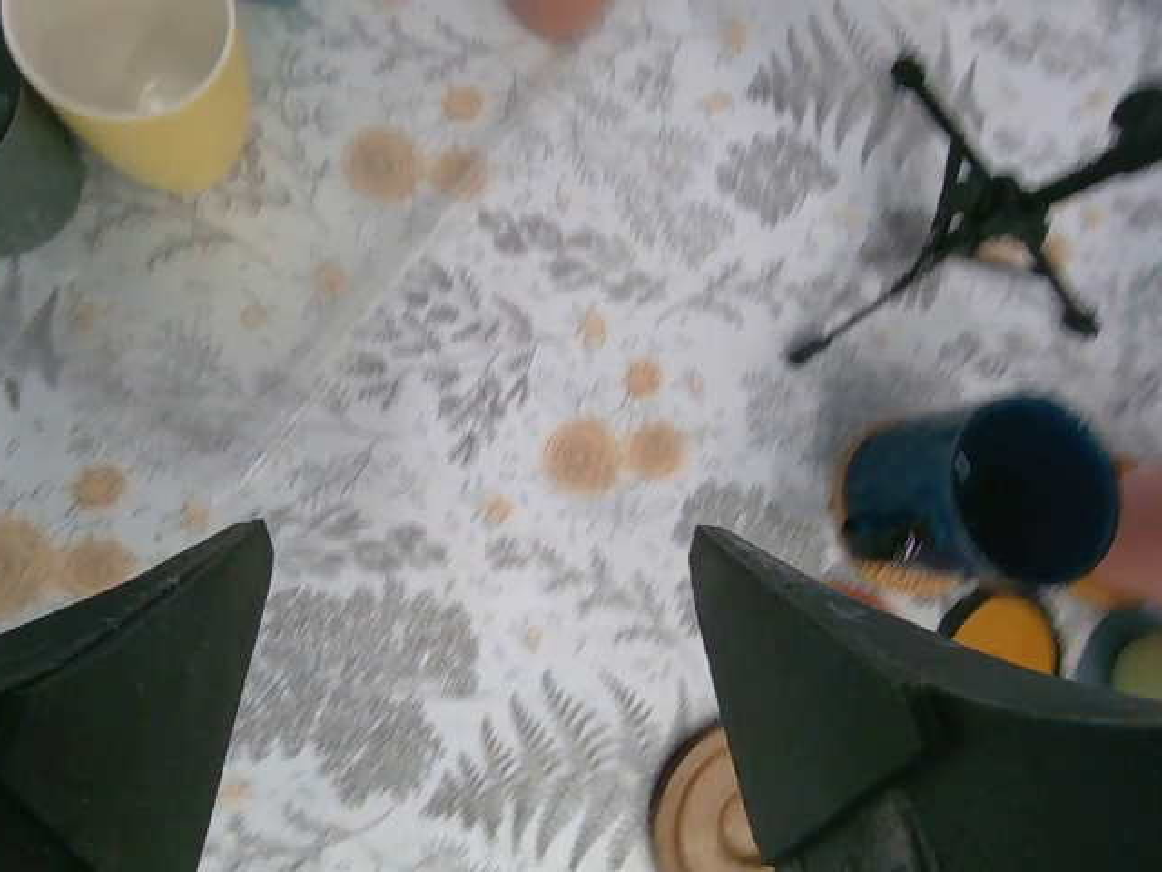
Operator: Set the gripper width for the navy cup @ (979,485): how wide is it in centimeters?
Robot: 8.2 cm
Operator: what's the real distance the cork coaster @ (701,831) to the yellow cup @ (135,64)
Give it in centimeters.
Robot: 45.9 cm
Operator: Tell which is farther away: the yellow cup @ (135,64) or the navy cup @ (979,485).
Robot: the navy cup
